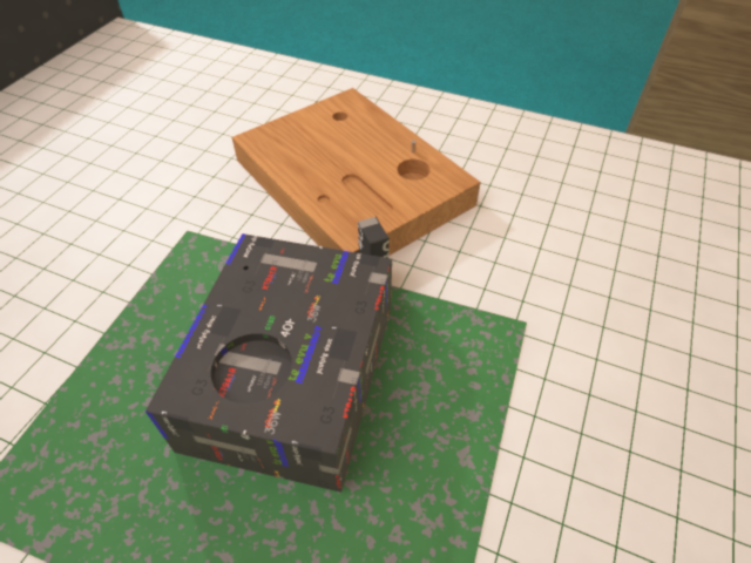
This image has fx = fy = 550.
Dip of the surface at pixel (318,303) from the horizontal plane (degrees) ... 0
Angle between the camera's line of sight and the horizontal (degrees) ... 50
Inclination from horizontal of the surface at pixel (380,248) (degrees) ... 90
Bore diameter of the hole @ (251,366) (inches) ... 2
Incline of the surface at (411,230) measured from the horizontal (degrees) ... 90
